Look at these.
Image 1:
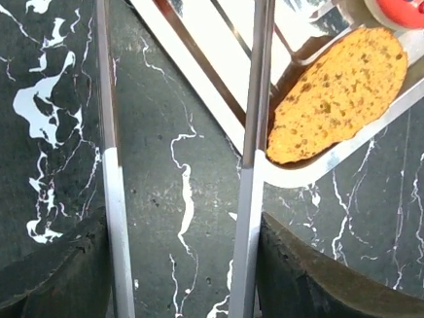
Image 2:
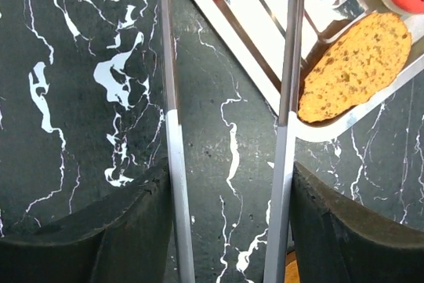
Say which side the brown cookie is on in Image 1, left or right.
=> right
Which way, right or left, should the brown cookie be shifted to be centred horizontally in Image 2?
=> left
